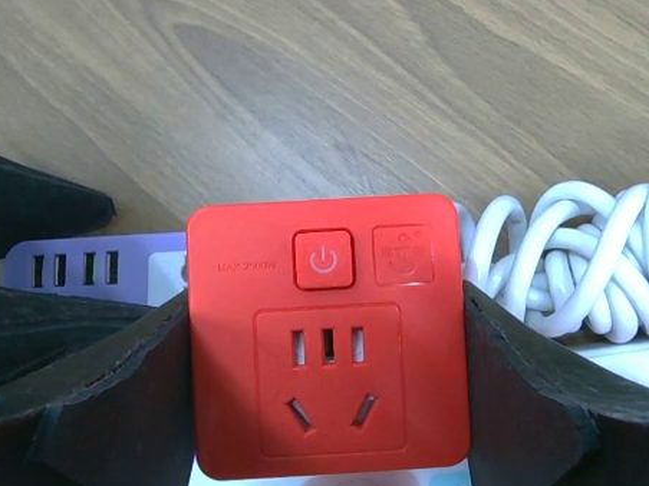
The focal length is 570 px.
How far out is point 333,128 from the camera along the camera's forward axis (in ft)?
0.786

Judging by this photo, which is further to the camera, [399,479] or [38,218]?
[38,218]

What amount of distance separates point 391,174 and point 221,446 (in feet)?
0.468

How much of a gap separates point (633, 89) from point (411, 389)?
174 mm

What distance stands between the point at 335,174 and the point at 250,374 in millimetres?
132

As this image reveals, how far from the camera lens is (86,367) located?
0.093m

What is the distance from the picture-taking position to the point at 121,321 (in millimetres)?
178

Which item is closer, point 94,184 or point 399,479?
point 399,479

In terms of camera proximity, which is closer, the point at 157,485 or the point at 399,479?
the point at 157,485

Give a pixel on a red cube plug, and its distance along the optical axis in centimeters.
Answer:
(325, 333), 12.1 centimeters

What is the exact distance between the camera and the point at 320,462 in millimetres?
117

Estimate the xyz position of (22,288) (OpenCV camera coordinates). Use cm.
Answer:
(-11.6, 1.7, 22.4)

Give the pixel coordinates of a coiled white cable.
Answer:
(638,247)

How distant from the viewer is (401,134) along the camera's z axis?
0.234m

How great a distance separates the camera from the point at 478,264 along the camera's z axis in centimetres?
18.2

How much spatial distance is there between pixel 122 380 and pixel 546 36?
0.702ft

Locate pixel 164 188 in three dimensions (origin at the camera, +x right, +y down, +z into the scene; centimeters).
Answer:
(-6.9, -2.4, 25.0)

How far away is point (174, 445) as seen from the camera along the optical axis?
0.382ft

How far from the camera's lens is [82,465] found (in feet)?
0.257
